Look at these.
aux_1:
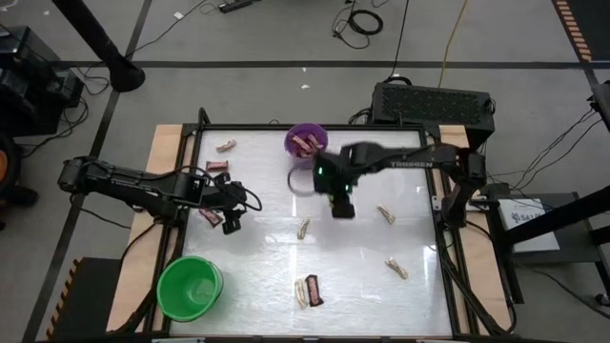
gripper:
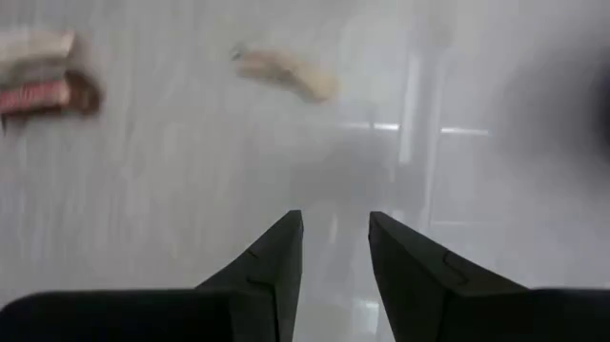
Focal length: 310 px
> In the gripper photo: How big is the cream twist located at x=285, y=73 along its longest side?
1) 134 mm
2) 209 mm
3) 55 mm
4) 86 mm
4
